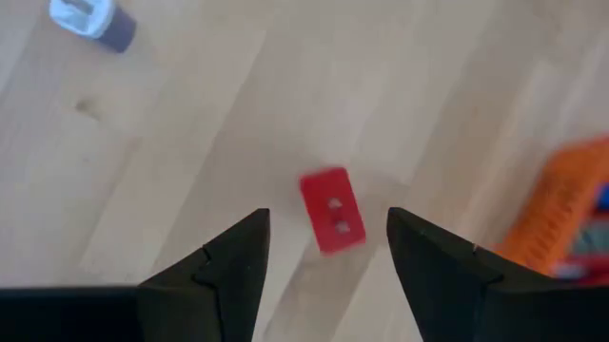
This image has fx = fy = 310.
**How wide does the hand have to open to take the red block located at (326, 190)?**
About 1.1in

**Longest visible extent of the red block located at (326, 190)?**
About 1.8in

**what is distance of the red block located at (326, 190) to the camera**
About 6.7in

